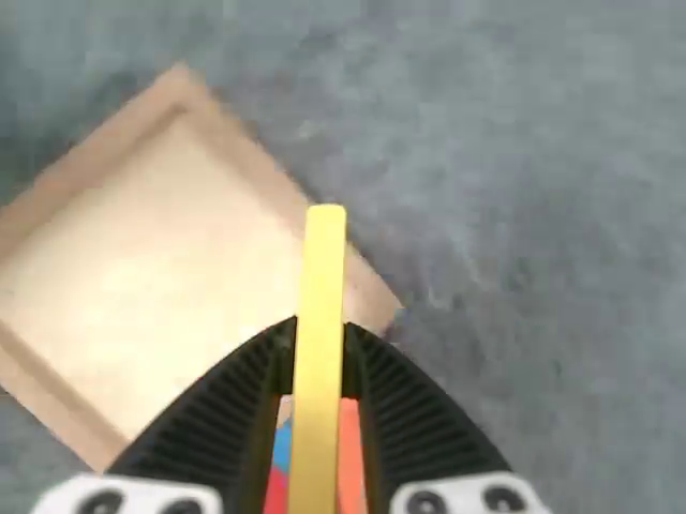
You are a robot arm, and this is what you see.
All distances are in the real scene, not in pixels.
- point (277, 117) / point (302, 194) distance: 0.032m
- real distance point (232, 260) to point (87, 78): 0.082m
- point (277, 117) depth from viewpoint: 0.188m
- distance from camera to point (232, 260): 0.185m
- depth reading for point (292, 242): 0.189m
